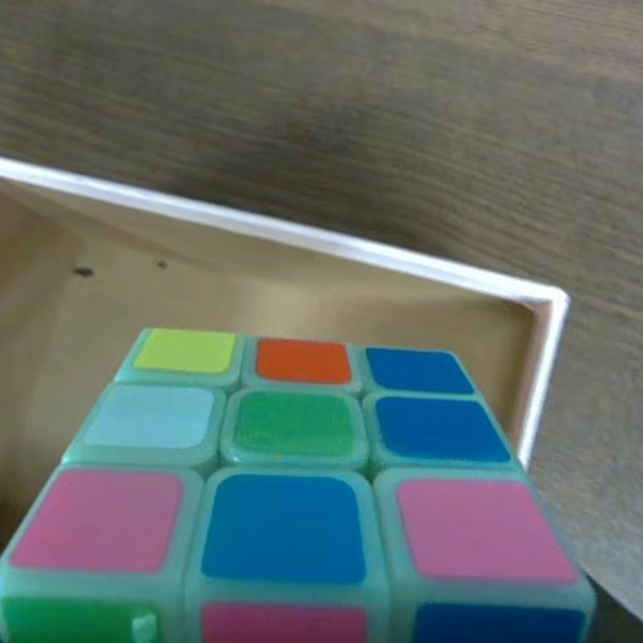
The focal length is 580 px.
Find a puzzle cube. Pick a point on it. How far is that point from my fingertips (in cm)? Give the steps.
Where the fingertips would meet: at (265, 532), depth ≈ 9.5 cm
Puzzle cube: at (86, 577), depth ≈ 5.8 cm
Ahead = object depth - fingertip depth = 5.8 - 9.5 = -3.7 cm
Right of the fingertips ≈ -1.8 cm
Down from the fingertips ≈ -0.9 cm
Straight-line distance = √(ahead² + right² + down²) = √((-3.7)² + (-1.8)² + (-0.9)²) = 4.2 cm
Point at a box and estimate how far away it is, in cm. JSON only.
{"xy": [34, 259], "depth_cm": 24.3}
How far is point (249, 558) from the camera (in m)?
0.061
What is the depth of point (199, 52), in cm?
28.0
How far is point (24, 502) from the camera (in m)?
0.260
